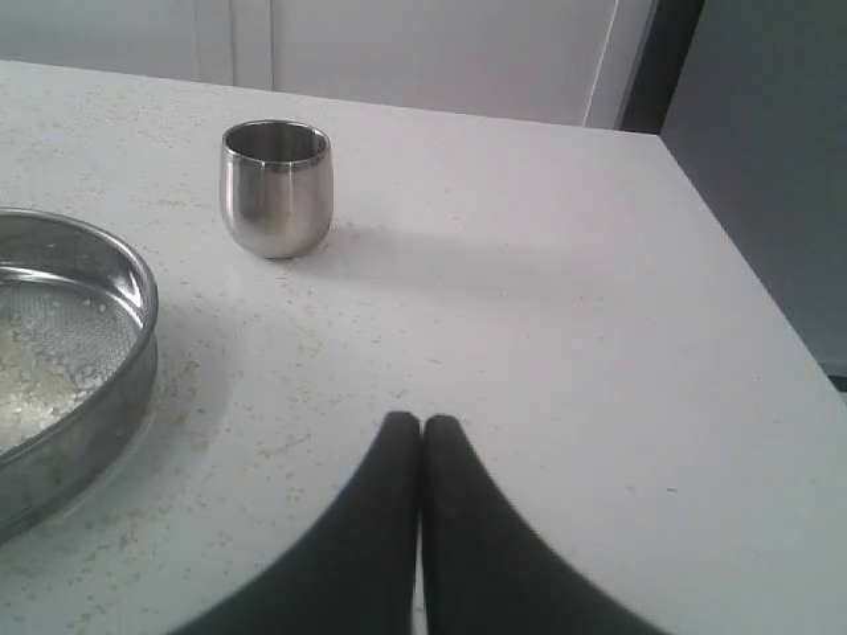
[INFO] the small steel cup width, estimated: 7.2 cm
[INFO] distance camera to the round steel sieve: 34.4 cm
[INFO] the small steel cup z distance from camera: 41.0 cm
